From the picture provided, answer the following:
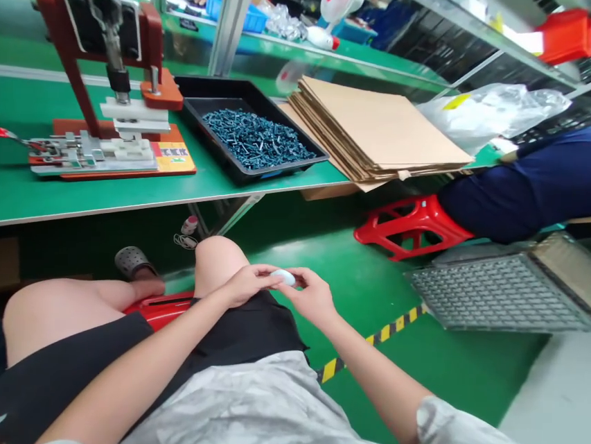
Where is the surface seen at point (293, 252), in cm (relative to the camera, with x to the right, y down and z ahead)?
(-2.5, 25.3, 144.2)

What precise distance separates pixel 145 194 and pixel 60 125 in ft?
0.673

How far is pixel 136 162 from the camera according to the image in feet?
0.988

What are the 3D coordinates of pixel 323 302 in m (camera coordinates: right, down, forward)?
(0.044, 0.184, 0.410)

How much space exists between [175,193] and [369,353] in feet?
1.530

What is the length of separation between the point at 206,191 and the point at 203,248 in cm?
23.9

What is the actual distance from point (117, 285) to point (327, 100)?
3.011 feet

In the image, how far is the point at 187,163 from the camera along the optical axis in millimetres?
361

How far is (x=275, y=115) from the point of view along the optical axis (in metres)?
0.551

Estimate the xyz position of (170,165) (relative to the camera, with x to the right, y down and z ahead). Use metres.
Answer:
(-0.222, -0.135, 0.341)

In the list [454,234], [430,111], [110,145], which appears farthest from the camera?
[454,234]

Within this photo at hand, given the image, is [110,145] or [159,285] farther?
[159,285]

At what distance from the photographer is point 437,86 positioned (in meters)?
1.850

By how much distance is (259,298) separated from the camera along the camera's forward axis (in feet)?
1.606

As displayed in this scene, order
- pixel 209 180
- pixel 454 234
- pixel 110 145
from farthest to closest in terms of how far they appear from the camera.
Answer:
1. pixel 454 234
2. pixel 209 180
3. pixel 110 145

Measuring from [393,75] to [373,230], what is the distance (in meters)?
1.314

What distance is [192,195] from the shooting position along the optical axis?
14.33 inches

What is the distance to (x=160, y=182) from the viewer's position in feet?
1.104

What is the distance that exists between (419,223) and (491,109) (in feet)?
2.490

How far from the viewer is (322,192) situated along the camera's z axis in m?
1.457

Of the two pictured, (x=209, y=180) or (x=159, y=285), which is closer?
(x=209, y=180)

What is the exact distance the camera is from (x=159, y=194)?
0.333m

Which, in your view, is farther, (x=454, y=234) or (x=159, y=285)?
(x=454, y=234)
